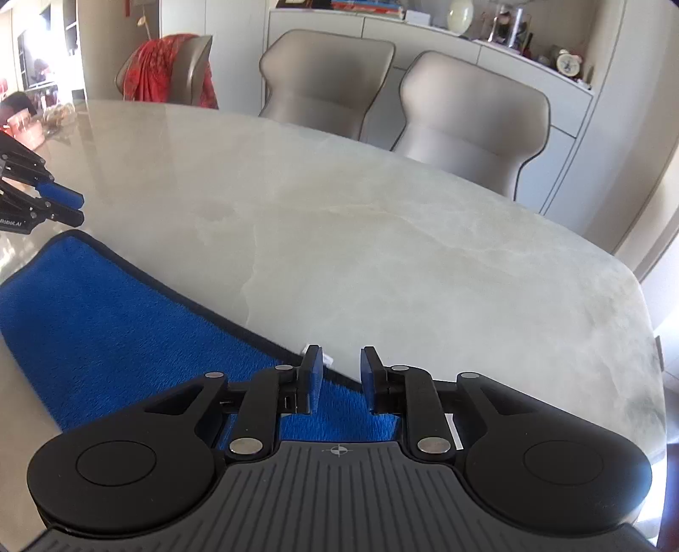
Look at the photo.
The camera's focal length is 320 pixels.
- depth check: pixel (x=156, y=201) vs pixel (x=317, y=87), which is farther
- Pixel (x=317, y=87)
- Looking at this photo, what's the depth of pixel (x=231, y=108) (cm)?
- 130 cm
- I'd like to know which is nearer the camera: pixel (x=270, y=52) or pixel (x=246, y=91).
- Pixel (x=270, y=52)
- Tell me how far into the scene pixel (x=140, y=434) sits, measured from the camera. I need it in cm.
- 5 cm
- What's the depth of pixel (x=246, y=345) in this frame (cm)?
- 20 cm
